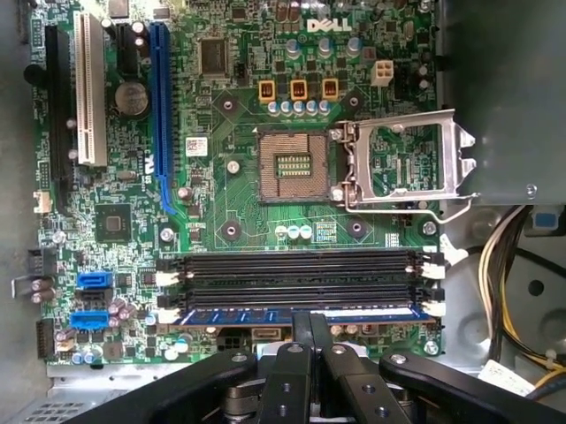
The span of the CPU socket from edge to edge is 1.6 inches.
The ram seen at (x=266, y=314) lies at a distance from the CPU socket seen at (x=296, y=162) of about 3.5 inches.
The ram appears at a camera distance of 7.7 inches.
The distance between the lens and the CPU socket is 8.2 inches.
